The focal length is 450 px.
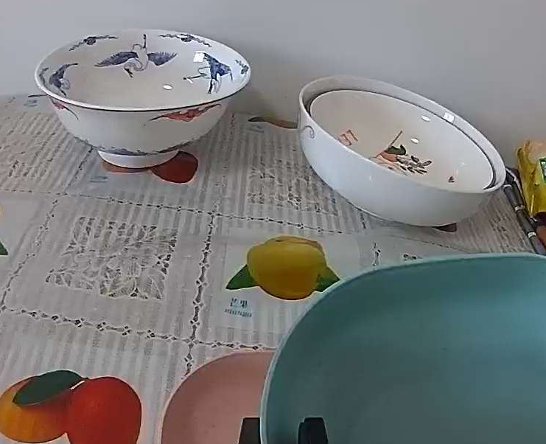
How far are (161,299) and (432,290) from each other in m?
0.180

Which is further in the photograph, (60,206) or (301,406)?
(60,206)

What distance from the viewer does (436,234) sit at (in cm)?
38.9

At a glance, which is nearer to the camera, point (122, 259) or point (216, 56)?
point (122, 259)

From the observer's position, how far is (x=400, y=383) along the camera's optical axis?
13.5cm

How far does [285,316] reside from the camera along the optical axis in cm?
28.4

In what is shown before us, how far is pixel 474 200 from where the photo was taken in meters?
0.333

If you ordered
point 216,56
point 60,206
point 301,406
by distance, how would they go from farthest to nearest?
point 216,56 → point 60,206 → point 301,406

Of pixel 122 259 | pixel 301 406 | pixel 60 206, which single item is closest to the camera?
pixel 301 406

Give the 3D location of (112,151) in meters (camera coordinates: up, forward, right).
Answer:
(0.059, 0.341, -0.125)

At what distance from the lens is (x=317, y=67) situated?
0.472 m

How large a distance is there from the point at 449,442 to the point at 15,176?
1.212 ft

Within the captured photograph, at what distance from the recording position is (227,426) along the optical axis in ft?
0.697

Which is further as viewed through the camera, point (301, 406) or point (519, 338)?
point (519, 338)

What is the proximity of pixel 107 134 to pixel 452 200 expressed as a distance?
0.852 ft

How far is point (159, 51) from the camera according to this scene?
1.394ft

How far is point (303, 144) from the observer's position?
14.82 inches

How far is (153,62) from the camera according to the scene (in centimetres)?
42.8

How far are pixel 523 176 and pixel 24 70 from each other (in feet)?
1.861

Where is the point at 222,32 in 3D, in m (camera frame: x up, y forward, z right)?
(0.200, 0.445, -0.051)

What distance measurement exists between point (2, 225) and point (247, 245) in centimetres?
18.7

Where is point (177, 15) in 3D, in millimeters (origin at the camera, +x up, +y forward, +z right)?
(217, 429, -96)

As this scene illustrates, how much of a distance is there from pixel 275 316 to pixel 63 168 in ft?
0.741
